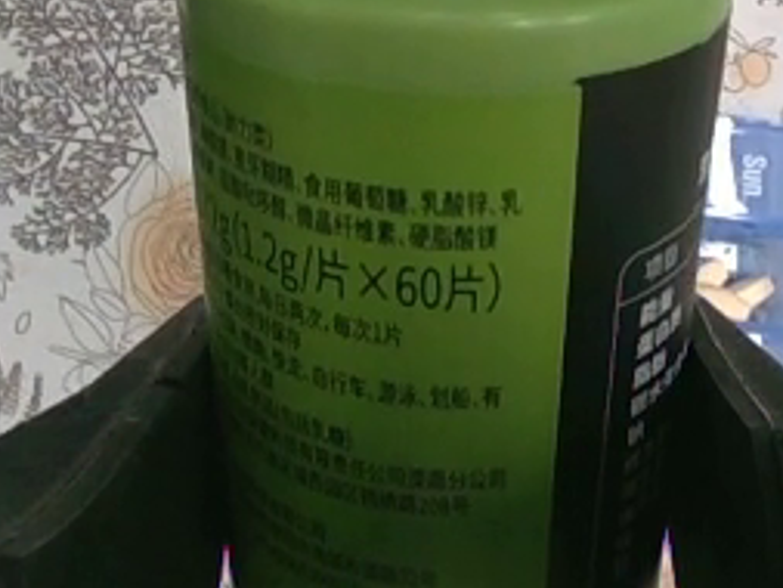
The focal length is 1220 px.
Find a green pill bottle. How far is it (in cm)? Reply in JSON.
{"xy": [453, 7], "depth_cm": 8.9}
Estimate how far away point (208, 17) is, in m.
0.098
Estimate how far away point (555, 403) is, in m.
0.105
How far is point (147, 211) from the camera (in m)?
0.306
